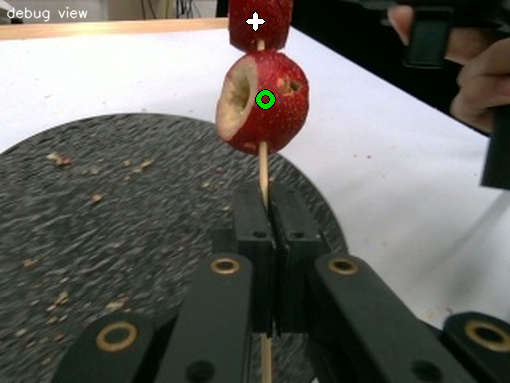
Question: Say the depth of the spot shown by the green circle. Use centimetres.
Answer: 9.9cm.

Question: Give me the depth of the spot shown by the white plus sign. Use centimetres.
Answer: 11.5cm.

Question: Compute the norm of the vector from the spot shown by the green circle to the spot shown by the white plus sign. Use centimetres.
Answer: 3.4cm.

